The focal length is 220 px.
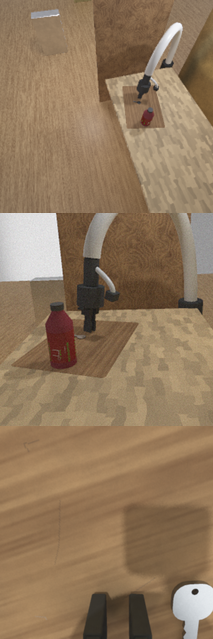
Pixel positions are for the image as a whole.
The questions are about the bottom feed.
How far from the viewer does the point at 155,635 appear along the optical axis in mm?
133

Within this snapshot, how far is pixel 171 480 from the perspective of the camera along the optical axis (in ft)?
0.347

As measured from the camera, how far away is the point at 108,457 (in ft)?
0.334

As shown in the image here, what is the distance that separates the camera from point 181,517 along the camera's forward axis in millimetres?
112

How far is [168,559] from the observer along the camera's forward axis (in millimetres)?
118

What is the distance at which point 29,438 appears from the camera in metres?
0.098

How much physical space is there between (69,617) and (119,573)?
3.9cm

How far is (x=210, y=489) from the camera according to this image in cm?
10.8

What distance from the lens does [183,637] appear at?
0.130m

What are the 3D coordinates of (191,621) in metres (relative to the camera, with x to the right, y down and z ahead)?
(0.049, 0.051, 0.127)

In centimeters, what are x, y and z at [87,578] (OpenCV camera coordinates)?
(-1.0, 2.5, 12.0)

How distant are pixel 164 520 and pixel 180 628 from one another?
0.068 meters
